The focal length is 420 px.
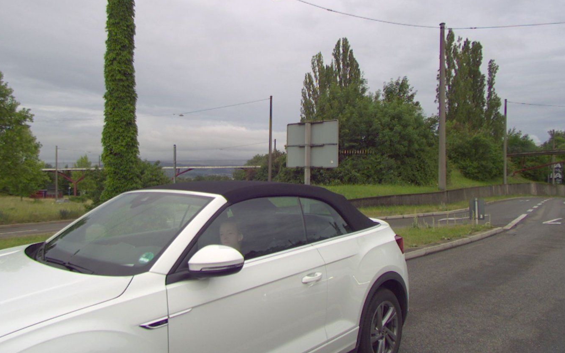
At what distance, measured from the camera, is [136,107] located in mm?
14086

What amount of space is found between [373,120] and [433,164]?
5627 millimetres

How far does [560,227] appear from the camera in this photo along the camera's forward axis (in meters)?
16.7

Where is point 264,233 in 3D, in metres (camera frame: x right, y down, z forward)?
(-0.19, 0.54, 4.11)

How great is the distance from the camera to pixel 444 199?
26.3 meters

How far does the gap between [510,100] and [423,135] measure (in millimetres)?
27849

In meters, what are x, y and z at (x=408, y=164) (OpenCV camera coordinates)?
(9.74, -0.88, 34.50)

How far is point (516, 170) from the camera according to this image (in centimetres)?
6452

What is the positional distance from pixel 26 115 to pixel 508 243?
1150 inches

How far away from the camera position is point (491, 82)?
7915 cm

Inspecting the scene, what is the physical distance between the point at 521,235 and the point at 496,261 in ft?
19.1

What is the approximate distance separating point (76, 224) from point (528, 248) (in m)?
10.9

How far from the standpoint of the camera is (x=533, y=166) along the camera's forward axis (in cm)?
7065

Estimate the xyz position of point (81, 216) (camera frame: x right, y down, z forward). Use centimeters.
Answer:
(-154, 29, 306)

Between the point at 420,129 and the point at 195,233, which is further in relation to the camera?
the point at 420,129

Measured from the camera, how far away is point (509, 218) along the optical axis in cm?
2140

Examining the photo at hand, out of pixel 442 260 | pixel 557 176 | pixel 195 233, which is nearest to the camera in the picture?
pixel 195 233

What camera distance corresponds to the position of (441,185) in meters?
30.3

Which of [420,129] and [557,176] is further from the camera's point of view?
[557,176]

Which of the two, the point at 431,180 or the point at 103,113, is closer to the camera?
the point at 103,113

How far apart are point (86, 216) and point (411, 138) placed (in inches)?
1314

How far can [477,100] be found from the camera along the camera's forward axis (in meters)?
83.0

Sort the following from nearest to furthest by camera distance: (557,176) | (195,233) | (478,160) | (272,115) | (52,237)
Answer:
(52,237) → (195,233) → (272,115) → (478,160) → (557,176)
